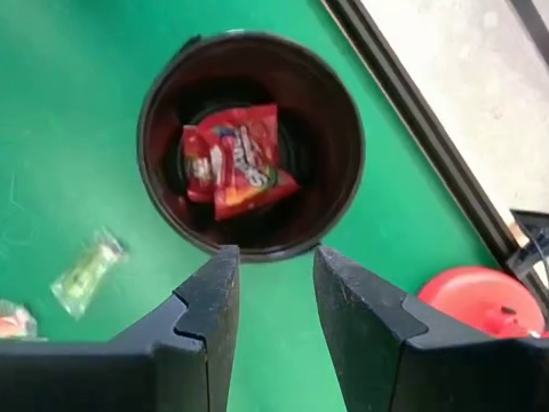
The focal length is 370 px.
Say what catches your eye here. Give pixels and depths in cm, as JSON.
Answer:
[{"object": "black cup", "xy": [327, 149], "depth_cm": 29.5}]

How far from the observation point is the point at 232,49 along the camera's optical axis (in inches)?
9.53

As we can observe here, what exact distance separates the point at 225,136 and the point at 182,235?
0.369ft

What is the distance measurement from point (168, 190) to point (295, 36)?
20.0 centimetres

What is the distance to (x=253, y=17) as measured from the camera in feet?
1.143

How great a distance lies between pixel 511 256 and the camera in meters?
0.391

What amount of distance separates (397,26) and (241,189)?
122.6cm

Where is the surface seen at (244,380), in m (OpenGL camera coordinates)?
(-0.030, -0.168, -0.357)

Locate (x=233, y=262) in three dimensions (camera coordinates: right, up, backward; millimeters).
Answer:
(-10, -14, -92)

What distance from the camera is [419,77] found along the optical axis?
0.374 m

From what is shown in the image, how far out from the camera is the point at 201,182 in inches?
12.46

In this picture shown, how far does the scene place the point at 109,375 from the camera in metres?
0.033

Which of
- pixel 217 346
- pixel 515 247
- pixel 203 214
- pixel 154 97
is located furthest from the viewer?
pixel 515 247

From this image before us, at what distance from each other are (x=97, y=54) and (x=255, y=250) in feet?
0.751

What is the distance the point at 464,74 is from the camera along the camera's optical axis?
4.412 ft

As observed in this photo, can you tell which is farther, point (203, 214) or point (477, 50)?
point (477, 50)

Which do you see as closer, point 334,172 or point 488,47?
point 334,172

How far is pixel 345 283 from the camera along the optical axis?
82mm
